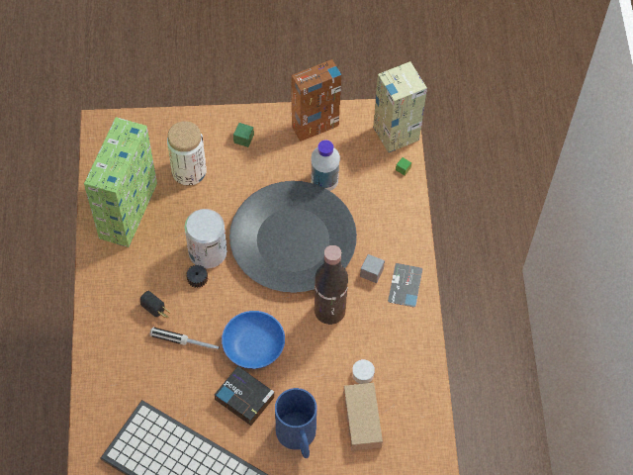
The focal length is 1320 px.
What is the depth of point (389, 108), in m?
2.547
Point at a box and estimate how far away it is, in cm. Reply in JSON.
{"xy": [121, 181], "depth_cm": 238.1}
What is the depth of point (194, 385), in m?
2.416
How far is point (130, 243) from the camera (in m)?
2.553
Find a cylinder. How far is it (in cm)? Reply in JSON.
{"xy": [363, 371], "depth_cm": 241.1}
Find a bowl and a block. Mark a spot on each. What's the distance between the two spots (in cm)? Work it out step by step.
Bowl: at (253, 339), depth ≈ 245.7 cm
Block: at (372, 268), depth ≈ 249.7 cm
Gap in the image plane ≈ 26.0 cm
Depth gap = 249.7 - 245.7 = 4.0 cm
Distance = √(gap in the image plane² + depth gap²) = √(26.0² + 4.0²) = 26.3 cm
